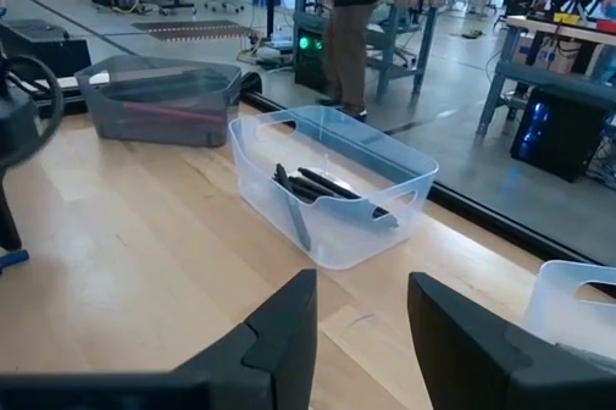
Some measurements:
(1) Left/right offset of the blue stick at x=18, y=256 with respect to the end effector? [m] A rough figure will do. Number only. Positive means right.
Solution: -0.28
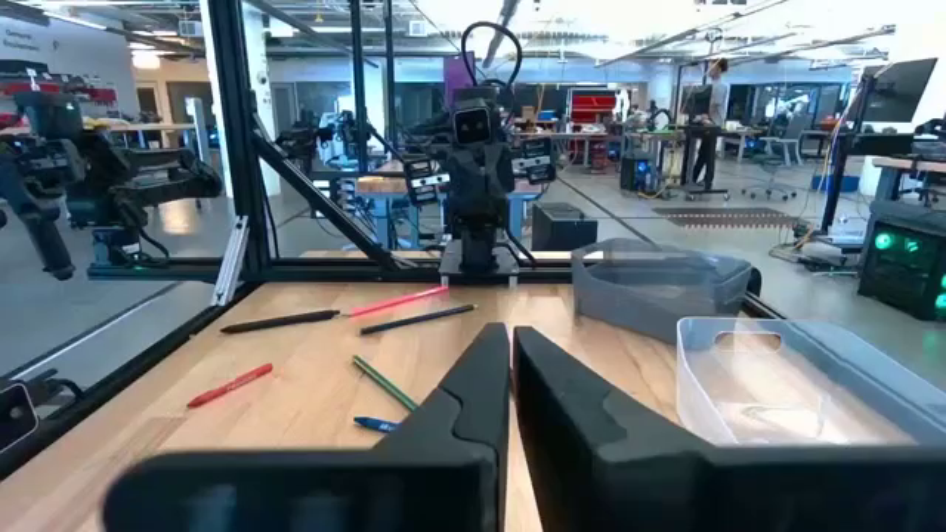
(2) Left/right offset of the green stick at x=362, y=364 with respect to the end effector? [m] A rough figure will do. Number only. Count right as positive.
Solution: -0.13
